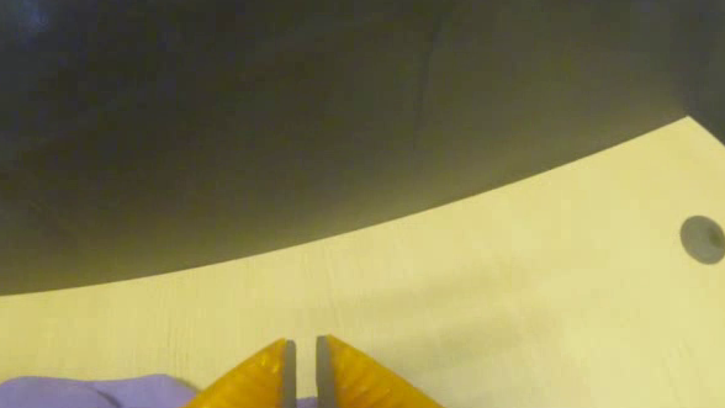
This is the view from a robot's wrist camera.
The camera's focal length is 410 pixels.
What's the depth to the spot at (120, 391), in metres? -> 0.224 metres
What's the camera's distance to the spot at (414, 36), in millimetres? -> 208 millimetres
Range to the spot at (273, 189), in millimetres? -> 280 millimetres
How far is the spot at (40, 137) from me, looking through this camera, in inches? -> 7.6 inches
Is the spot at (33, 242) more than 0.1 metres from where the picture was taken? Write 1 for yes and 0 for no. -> 1
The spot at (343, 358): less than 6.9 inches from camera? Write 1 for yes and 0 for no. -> 1
